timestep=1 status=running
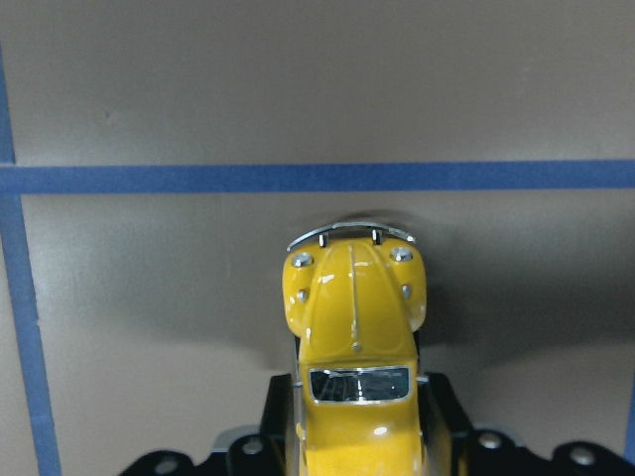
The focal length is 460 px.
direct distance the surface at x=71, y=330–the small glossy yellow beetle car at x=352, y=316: 4.6in
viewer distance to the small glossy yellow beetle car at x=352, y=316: 5.5in
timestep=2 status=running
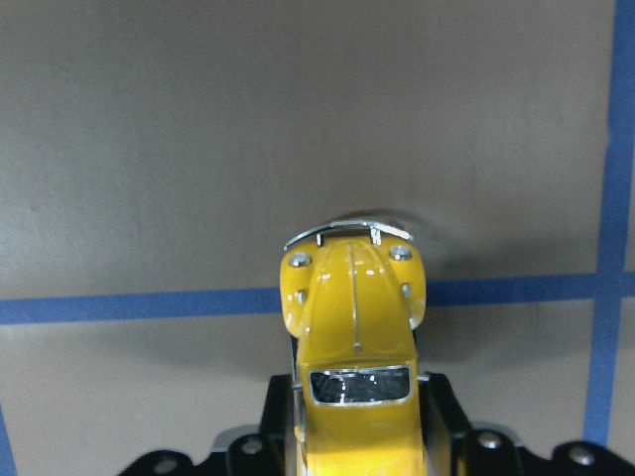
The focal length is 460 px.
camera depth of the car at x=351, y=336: 5.1in
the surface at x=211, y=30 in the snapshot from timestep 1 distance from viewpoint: 6.2in
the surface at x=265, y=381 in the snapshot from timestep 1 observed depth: 7.2in
